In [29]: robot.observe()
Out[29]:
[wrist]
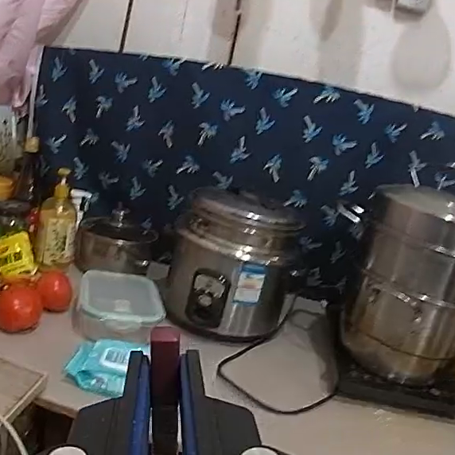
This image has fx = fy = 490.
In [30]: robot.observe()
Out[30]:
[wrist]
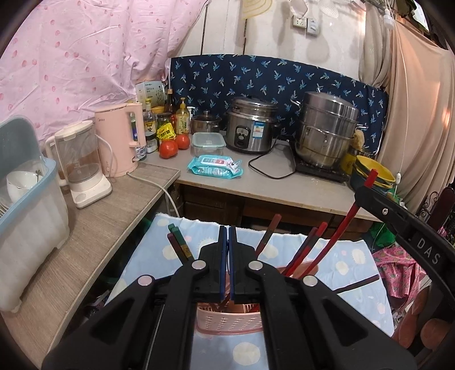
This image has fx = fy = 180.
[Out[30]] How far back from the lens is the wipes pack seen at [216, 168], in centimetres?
Roughly 63.6 cm.

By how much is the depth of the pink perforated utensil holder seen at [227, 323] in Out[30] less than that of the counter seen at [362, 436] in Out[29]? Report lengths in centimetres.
50.0 cm.

